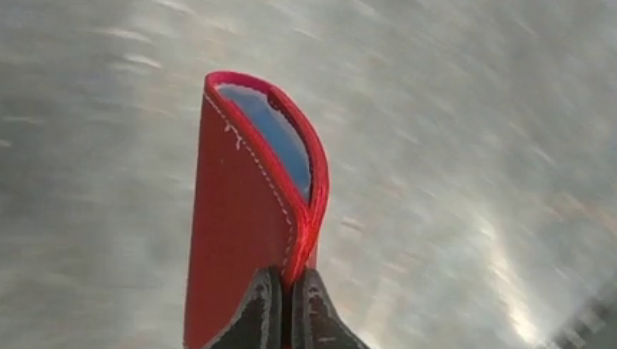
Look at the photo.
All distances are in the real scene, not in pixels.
Determine the distance from the point at column 383, row 13 to the point at column 207, row 275. Answer: 16.4 centimetres.
Work out how far the point at column 239, row 137 is from the camera's viewpoint. Answer: 14.8 centimetres.
How much distance separates the camera from the point at column 508, row 75? Answer: 32.9 centimetres.
